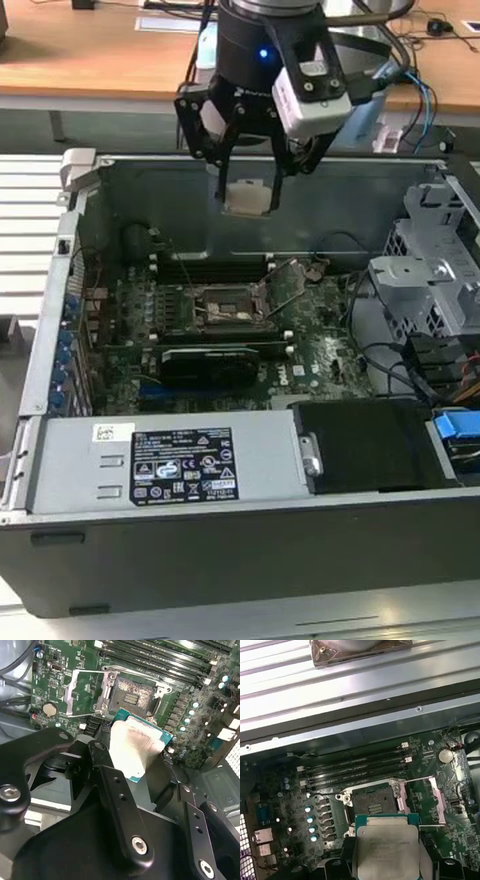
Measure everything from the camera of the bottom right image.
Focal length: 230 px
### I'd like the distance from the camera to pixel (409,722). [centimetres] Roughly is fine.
~25 cm

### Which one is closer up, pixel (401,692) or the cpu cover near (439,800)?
the cpu cover near (439,800)

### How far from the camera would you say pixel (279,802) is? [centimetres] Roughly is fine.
~33 cm

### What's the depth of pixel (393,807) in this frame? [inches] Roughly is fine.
~12 in

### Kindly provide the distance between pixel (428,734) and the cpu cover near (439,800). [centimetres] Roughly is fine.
~9 cm

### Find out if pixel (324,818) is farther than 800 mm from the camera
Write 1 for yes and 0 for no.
0

